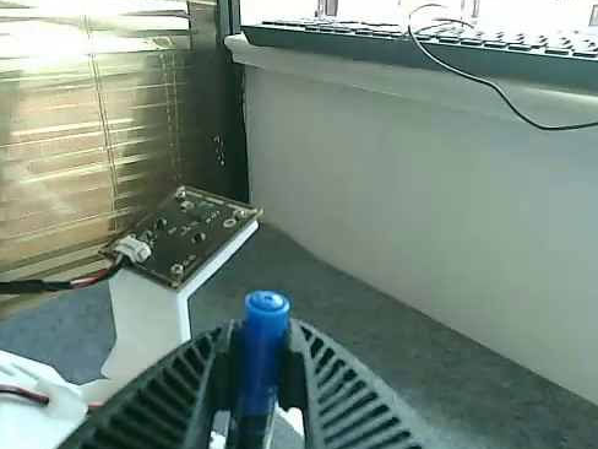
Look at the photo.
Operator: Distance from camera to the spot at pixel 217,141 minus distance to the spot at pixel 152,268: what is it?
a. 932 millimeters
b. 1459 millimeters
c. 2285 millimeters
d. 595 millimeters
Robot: d. 595 millimeters
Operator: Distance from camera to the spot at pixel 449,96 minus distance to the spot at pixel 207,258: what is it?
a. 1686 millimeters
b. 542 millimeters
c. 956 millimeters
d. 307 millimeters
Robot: d. 307 millimeters
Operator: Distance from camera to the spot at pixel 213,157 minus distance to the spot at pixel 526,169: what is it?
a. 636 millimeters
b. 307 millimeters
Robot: b. 307 millimeters
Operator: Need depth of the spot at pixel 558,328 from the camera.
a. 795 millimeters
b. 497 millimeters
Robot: b. 497 millimeters
